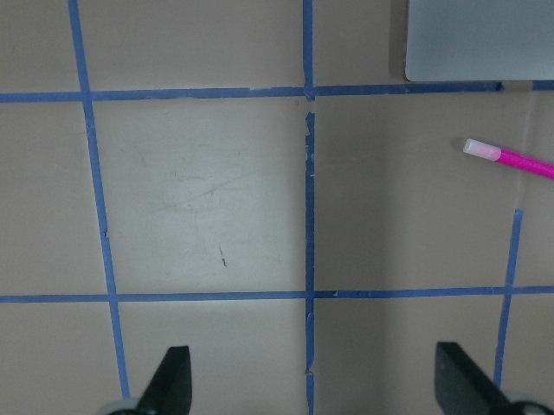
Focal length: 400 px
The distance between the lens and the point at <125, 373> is 20.6 in.
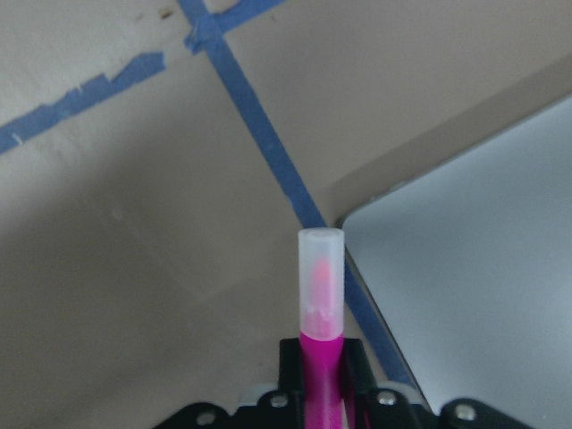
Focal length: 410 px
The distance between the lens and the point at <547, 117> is 7.7 in.
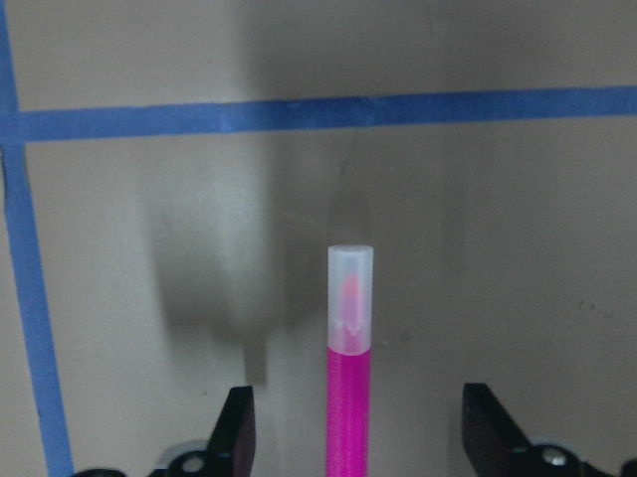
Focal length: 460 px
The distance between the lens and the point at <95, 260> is 6.4 in.
